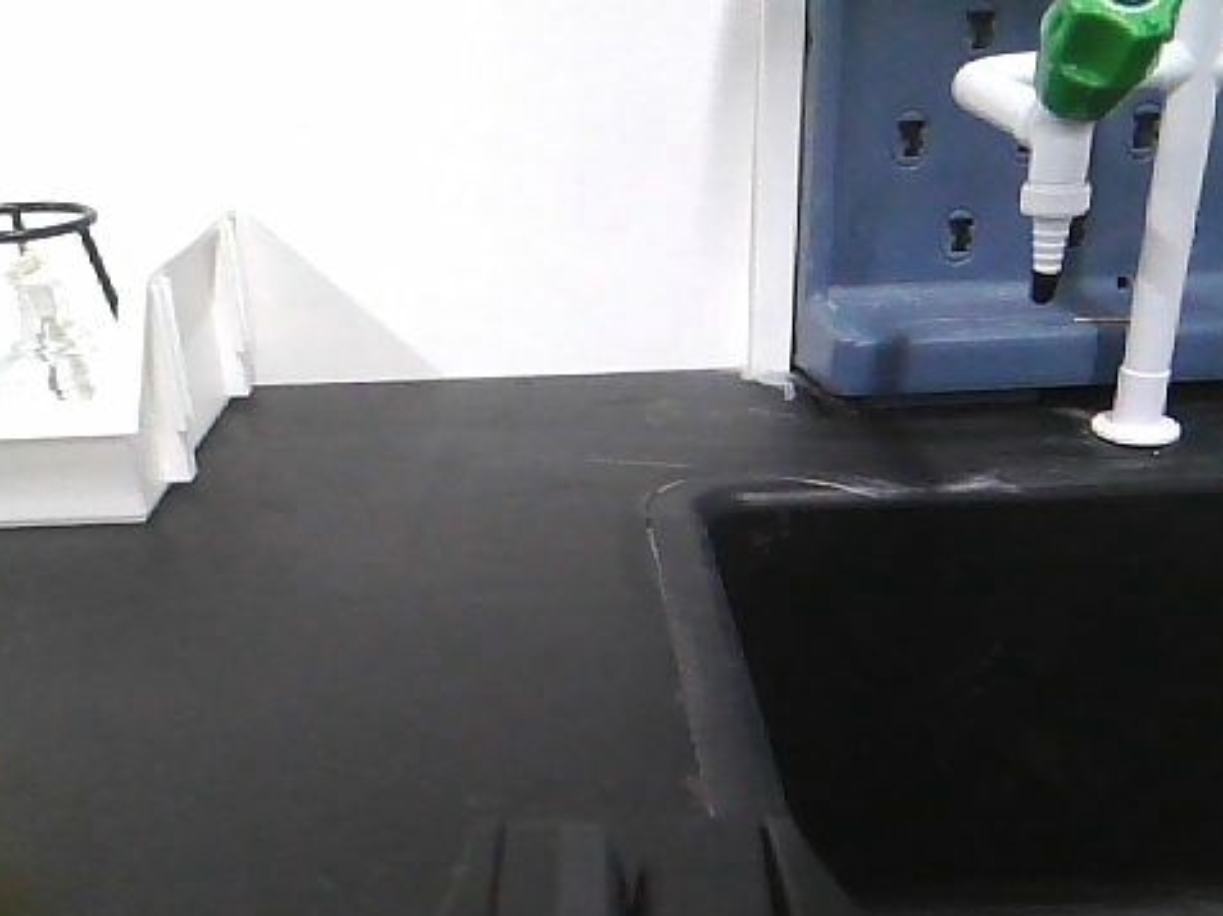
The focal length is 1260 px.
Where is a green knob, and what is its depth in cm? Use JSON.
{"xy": [1101, 52], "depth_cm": 42.3}
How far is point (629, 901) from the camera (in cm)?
10.2
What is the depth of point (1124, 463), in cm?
67.1
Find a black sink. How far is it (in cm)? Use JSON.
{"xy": [1088, 696], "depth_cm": 70.3}
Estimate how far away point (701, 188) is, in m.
0.782
